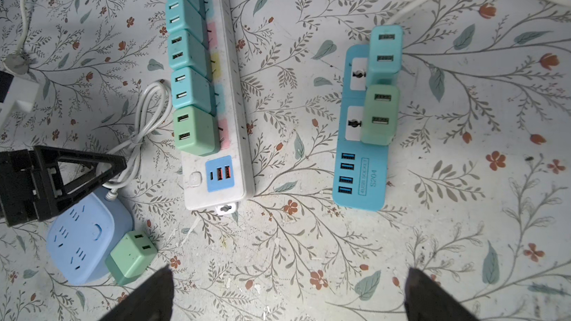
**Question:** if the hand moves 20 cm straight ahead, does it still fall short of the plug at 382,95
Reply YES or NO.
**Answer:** NO.

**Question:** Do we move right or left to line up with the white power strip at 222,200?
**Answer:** For the white power strip at 222,200, it's left.

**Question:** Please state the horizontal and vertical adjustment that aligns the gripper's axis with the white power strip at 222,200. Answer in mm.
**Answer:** It's 72 mm left and 78 mm down in the gripper's frame.

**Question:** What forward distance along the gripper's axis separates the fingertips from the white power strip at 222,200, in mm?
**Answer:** 147 mm more.

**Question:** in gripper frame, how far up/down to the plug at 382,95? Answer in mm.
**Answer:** In the tool frame, the vertical correction needed to align with the plug at 382,95 is 37 mm up.

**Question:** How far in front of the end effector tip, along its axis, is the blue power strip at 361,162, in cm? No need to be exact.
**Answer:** Close to 14 cm.

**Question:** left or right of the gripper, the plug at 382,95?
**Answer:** Right for the plug at 382,95.

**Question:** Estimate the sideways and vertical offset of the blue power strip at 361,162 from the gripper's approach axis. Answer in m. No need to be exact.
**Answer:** The sideways and vertical offset from the gripper's axis to the blue power strip at 361,162 is 0.07 m right and 0.03 m down.

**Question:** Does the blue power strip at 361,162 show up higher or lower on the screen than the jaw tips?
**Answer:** The blue power strip at 361,162 is higher in the picture.

